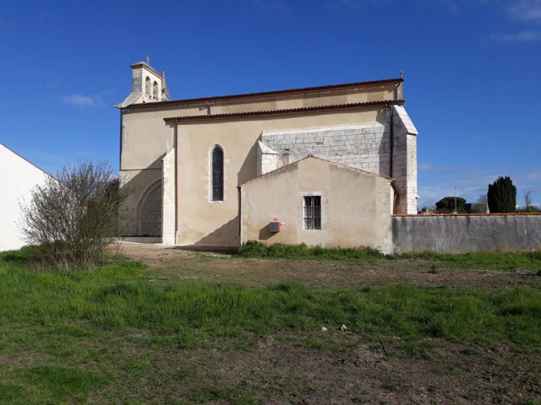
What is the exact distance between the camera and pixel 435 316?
18.9 feet

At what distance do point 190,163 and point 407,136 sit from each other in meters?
10.6

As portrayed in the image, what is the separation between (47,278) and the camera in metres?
8.77

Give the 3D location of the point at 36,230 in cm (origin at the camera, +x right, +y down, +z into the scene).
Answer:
(-617, 75, 1120)

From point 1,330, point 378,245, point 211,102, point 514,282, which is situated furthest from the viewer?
point 211,102

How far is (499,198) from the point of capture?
30.9 meters

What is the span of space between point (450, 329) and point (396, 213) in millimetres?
12317

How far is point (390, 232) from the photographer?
14547 mm

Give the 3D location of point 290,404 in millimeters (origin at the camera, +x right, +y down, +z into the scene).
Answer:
(168, 1713, 3588)

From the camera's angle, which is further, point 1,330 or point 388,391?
point 1,330

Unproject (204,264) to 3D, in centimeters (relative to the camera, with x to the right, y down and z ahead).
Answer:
(-201, 188, 1286)

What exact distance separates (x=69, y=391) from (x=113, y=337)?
163 cm

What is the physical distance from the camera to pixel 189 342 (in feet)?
16.9

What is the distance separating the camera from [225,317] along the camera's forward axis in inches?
237

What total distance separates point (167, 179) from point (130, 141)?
7.20 meters

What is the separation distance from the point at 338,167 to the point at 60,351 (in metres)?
11.7

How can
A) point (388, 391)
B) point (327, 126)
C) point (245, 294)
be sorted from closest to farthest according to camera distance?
point (388, 391)
point (245, 294)
point (327, 126)

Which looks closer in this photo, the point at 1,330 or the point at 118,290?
the point at 1,330

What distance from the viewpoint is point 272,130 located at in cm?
2036

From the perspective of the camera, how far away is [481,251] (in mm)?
13805

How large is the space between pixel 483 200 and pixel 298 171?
48.7 m

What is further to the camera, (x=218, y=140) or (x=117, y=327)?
(x=218, y=140)

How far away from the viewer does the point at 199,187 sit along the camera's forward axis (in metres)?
21.4
